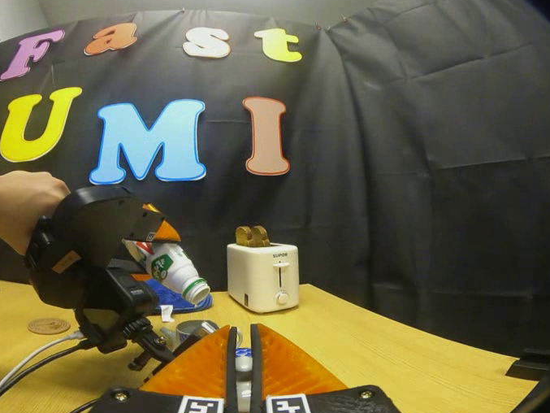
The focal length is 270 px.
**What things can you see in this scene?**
Toaster with bread, bottle, two grippers, hand, table, cables, colourful letters, black backdrop

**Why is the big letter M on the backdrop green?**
The big letter M is actually blue, not green.

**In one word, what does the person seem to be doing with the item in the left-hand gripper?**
Pouring

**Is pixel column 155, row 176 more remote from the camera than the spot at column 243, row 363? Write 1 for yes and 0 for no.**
1

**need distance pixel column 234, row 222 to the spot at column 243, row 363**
27.8 in.

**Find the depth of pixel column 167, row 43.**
32.9 in.

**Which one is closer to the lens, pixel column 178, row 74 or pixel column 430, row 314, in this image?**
Pixel column 430, row 314.

